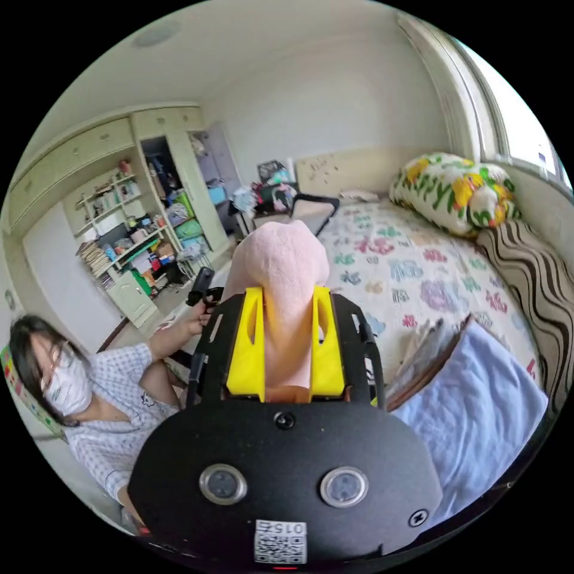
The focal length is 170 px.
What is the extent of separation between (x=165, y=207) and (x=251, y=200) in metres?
1.435

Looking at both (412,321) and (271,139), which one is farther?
(271,139)

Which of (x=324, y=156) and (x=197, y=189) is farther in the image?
(x=197, y=189)

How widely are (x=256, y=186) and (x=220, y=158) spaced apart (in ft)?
3.690

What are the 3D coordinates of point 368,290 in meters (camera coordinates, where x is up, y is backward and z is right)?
(-0.004, -0.570, 0.301)

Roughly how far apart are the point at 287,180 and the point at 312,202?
0.686 metres

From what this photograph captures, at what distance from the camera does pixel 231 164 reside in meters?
2.384

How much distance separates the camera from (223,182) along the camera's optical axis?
8.808 feet

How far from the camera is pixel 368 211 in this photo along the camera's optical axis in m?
1.315

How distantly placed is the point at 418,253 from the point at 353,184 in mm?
1670

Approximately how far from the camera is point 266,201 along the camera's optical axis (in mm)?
2168

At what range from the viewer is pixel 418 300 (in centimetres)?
45.9

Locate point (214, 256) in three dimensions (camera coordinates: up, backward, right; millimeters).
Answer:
(592, -2870, -1322)

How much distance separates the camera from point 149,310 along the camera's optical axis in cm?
199.3

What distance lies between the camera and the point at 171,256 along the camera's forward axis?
2231mm

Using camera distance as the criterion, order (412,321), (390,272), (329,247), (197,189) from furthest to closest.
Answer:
1. (197,189)
2. (329,247)
3. (390,272)
4. (412,321)

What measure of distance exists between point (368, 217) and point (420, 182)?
506mm

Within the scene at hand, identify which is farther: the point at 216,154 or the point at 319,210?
the point at 216,154

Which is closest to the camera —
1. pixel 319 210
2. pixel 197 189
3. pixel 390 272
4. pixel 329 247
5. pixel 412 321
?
pixel 412 321

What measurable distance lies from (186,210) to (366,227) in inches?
105.09

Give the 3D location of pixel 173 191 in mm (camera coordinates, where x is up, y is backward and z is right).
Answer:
(1562, -2057, -1811)

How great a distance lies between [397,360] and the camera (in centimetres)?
34.5

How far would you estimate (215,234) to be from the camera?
110.40 inches
